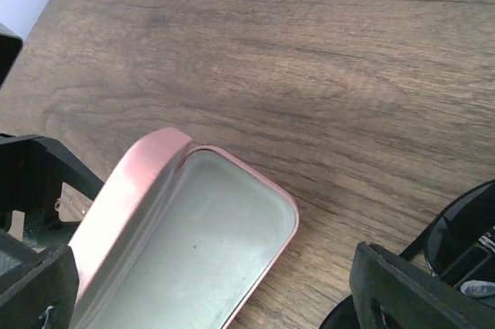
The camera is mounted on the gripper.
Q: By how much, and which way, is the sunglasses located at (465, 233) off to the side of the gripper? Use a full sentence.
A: Measured left/right from the fingertips, the sunglasses located at (465, 233) sit 10.6cm to the right.
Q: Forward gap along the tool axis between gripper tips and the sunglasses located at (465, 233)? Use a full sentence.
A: Projected onto the approach axis, the distance from the fingertips to the sunglasses located at (465, 233) comes to 4.5cm.
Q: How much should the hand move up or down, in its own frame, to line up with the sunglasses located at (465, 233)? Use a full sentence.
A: The TCP, moving up or down in the tool frame to center on the sunglasses located at (465, 233), needs to go 2.6cm down.
